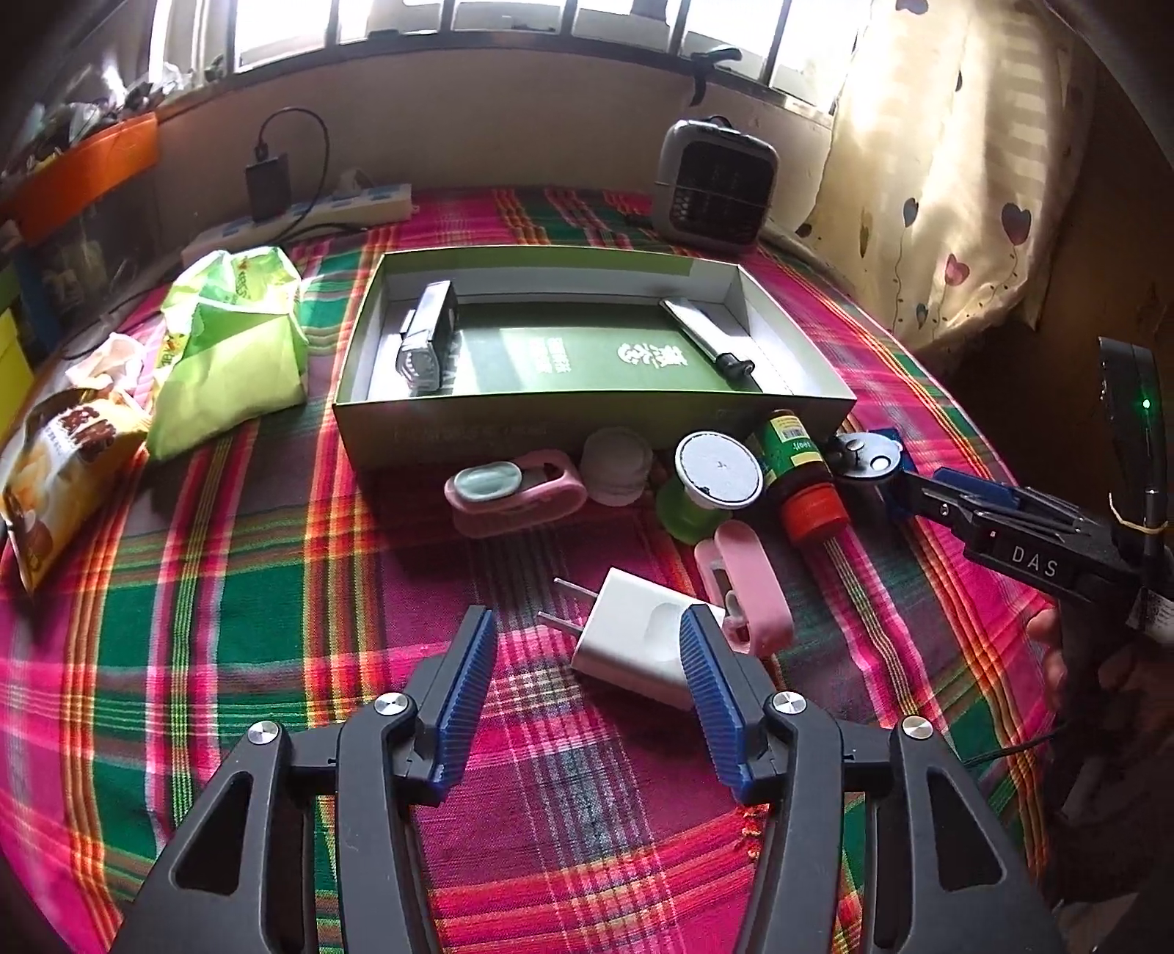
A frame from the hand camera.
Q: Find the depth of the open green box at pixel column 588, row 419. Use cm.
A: Maybe 17.3 cm.
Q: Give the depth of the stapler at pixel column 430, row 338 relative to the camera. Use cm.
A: The stapler at pixel column 430, row 338 sits about 18.2 cm away.
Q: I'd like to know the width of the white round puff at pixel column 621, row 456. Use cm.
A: My estimate is 2.6 cm.
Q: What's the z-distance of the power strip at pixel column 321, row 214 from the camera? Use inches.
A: It's 12.4 in away.
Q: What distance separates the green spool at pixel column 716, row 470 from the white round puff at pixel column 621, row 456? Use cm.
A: 3.7 cm or so.
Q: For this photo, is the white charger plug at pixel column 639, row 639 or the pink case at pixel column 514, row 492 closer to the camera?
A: the white charger plug
